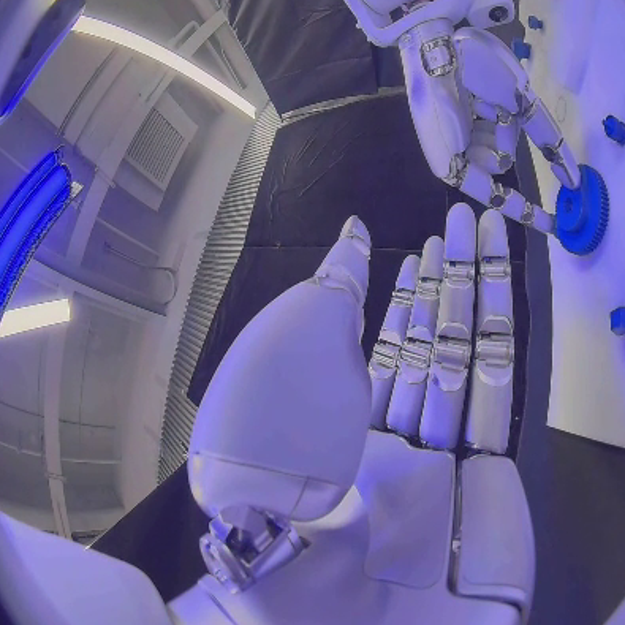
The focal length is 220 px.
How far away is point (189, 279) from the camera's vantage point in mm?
1446

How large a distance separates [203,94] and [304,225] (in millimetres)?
1992

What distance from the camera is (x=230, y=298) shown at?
1113 mm

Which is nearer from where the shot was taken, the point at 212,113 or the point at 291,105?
the point at 291,105

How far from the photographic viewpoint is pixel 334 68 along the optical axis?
2.844 feet

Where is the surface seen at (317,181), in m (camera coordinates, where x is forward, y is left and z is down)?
(0.974, -0.013, -0.511)

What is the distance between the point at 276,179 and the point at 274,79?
1.724 feet

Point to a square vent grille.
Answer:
(157, 152)

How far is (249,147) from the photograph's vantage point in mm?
1467

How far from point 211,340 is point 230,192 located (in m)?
0.897

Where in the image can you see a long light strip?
(157, 56)

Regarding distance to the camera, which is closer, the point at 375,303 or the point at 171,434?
the point at 375,303

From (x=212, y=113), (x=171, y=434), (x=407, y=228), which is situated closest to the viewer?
(x=407, y=228)

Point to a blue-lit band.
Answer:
[16,239]

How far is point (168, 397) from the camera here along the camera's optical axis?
1312 mm

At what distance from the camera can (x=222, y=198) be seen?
1479 mm

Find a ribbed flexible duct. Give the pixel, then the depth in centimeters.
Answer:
(220, 272), 125.0 centimeters

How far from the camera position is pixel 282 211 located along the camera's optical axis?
106.0 cm

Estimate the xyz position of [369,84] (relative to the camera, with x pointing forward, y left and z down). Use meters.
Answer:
(0.883, -0.275, -0.988)

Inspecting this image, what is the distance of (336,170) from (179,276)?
1337 mm

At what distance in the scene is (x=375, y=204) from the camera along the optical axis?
2.563 feet
